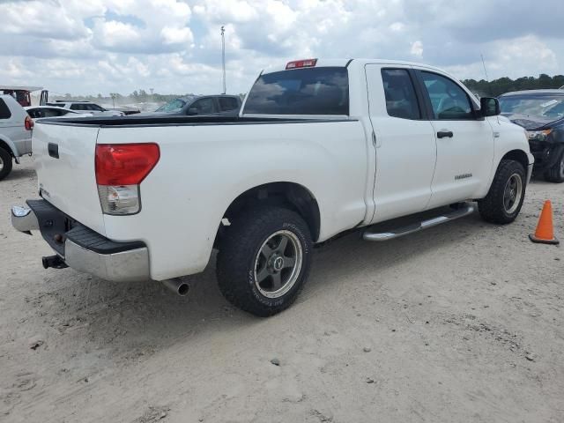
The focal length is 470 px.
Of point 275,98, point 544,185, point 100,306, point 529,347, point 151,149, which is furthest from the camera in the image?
point 544,185

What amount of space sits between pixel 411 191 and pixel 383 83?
104 cm

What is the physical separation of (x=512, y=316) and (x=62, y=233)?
342cm

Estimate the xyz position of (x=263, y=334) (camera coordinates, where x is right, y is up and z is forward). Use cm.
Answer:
(-13, -89, 338)

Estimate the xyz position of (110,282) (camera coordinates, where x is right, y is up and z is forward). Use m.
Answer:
(-1.55, -0.64, 4.23)

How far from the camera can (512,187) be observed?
19.6 feet

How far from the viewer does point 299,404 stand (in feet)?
8.59

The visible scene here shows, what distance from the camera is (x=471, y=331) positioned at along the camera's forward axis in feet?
11.1

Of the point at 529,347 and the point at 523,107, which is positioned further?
the point at 523,107

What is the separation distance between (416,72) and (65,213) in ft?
11.5

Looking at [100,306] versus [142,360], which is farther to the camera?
[100,306]

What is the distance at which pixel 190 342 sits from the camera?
3326 mm

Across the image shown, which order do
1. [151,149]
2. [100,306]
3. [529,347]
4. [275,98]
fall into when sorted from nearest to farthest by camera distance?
[151,149]
[529,347]
[100,306]
[275,98]

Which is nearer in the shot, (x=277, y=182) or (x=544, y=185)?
(x=277, y=182)

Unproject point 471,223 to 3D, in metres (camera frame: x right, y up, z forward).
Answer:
(2.49, -0.16, 6.15)

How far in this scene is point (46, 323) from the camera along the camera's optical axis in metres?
3.57

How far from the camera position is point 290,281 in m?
3.64

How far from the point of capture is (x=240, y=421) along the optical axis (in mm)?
2492

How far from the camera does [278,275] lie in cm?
359

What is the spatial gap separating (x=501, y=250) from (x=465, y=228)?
86 centimetres

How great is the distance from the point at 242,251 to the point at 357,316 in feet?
3.57

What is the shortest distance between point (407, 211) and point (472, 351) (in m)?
1.69

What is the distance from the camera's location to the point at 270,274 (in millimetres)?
3545
